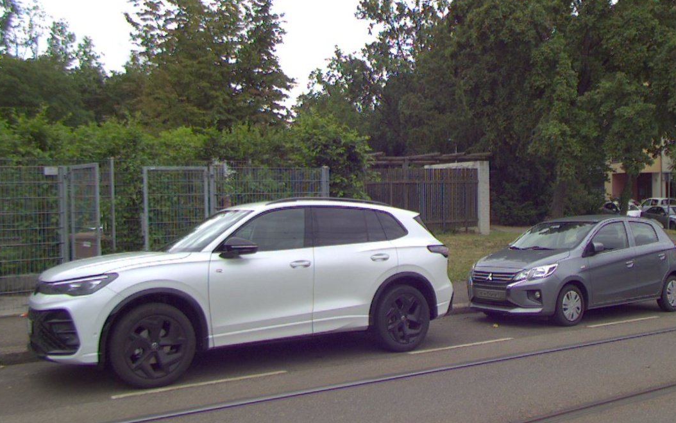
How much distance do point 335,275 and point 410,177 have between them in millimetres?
13720

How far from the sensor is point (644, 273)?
9281 millimetres

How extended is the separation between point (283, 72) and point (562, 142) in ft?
52.3

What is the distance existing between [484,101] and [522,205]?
14.1m

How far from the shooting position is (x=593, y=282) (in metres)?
8.73

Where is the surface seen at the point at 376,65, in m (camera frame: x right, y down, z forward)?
(3.74, -13.42, 60.11)

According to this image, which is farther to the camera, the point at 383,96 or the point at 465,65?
the point at 383,96

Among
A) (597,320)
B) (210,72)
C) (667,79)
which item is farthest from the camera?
(210,72)

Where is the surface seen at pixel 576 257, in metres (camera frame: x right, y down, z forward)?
(3.34, 0.61, 8.64)

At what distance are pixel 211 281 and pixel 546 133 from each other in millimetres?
10418

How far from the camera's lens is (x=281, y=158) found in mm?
12916

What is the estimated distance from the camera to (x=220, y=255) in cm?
598

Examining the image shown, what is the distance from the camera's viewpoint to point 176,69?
2498cm

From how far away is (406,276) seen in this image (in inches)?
288

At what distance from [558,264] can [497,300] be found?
951mm

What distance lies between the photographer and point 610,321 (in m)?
7.74

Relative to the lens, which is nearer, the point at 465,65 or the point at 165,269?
the point at 165,269

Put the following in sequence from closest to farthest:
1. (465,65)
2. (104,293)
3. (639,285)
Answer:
1. (104,293)
2. (639,285)
3. (465,65)

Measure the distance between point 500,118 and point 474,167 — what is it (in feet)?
15.2

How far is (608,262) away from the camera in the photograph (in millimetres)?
8876

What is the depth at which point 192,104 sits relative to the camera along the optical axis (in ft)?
80.8

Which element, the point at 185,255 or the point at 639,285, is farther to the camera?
the point at 639,285

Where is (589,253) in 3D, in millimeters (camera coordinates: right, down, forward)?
(3578, 579, 8768)
